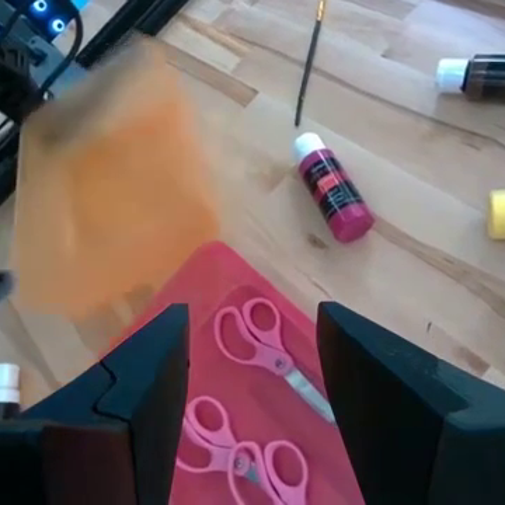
To centre the pink bottle at pixel (335,194) in the photo, should the pink bottle at pixel (335,194) be slid left or right, as seen from the camera? left
A person stands in front of the camera, facing it. Which of their hands, right or left, is farther from the pink bottle at pixel (335,194)? right
